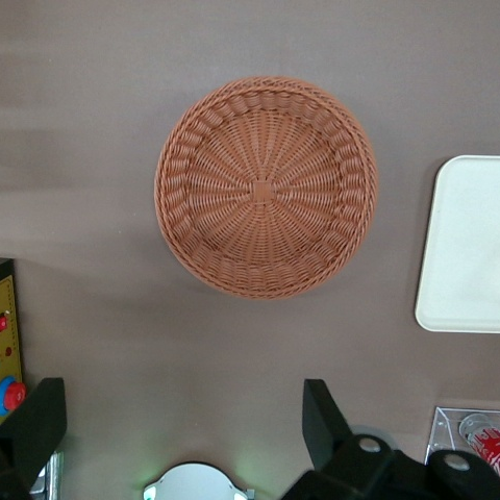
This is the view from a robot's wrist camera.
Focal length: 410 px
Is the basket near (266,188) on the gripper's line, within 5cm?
No.

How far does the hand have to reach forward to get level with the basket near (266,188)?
Roughly 42.5cm ahead of the tips.

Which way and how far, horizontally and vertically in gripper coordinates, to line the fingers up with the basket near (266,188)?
Shift 8.3cm right and 7.8cm up.

